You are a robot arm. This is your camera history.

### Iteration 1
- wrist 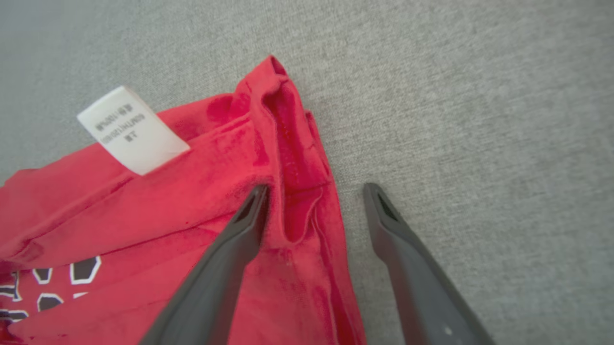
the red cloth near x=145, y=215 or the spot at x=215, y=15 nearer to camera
Out of the red cloth near x=145, y=215 and the spot at x=215, y=15, closest to the camera is the red cloth near x=145, y=215.

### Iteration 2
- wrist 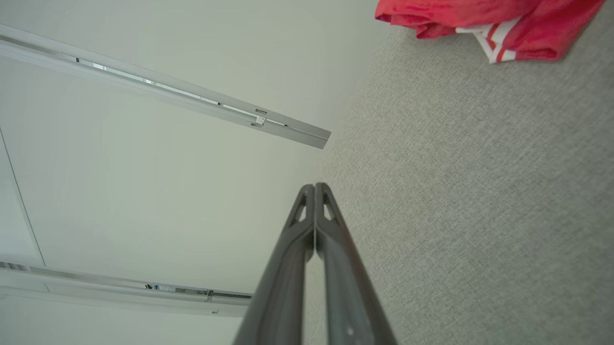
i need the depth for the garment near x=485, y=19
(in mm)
The garment near x=485, y=19 has a depth from the camera of 138 mm.
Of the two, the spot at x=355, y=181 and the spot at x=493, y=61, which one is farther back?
Ranking the spot at x=355, y=181 and the spot at x=493, y=61 by depth, the farther comes out as the spot at x=355, y=181.
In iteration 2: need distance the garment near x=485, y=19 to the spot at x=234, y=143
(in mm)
The spot at x=234, y=143 lies at a distance from the garment near x=485, y=19 of about 767 mm.
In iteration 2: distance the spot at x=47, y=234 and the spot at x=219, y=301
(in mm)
distance from the spot at x=47, y=234 to the spot at x=219, y=301 is roughly 858 mm
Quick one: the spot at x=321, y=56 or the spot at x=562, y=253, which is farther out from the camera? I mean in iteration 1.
Given the spot at x=562, y=253 and the spot at x=321, y=56, the farther one from the lens is the spot at x=321, y=56.
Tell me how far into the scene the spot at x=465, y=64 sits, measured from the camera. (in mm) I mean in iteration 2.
Along the camera's viewing axis, the spot at x=465, y=64 is 184 mm out.
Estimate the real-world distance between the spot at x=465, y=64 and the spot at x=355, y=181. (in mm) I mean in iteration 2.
Straight-line distance, the spot at x=465, y=64 to the spot at x=355, y=181: 160 mm.
